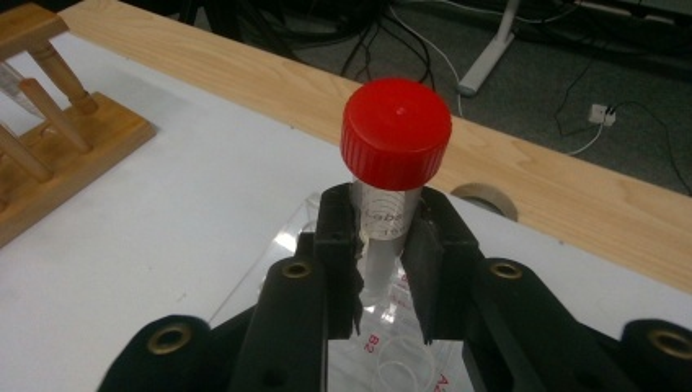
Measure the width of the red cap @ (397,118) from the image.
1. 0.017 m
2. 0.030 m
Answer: 1.
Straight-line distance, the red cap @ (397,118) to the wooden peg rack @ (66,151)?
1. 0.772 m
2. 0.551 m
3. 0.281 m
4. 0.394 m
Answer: 3.
